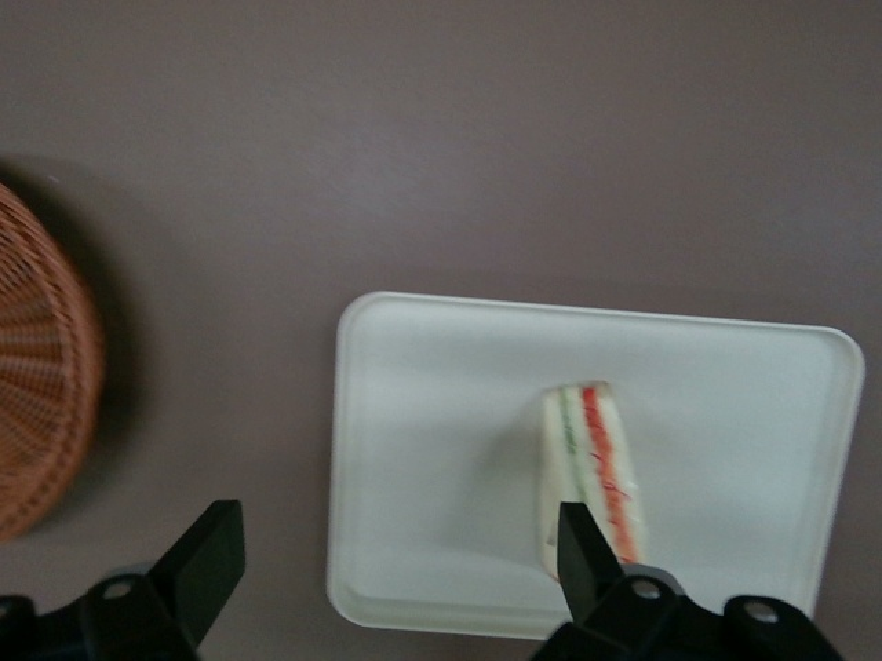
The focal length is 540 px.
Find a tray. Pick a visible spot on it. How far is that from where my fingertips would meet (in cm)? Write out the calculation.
Where the fingertips would meet: at (405, 508), depth ≈ 16.3 cm
Tray: at (429, 453), depth ≈ 40.6 cm
Ahead = object depth − fingertip depth = 40.6 − 16.3 = 24.3 cm
Right of the fingertips ≈ 0.0 cm
Down from the fingertips ≈ 3.6 cm
Total distance = √(ahead² + right² + down²) = √(24.3² + 0.0² + 3.6²) = 24.6 cm
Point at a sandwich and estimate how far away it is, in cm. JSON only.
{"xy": [593, 475], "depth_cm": 35.4}
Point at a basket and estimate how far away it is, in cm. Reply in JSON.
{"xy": [42, 378], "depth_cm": 38.4}
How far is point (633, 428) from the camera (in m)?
0.401
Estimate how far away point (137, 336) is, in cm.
39.3
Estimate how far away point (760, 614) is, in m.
0.093
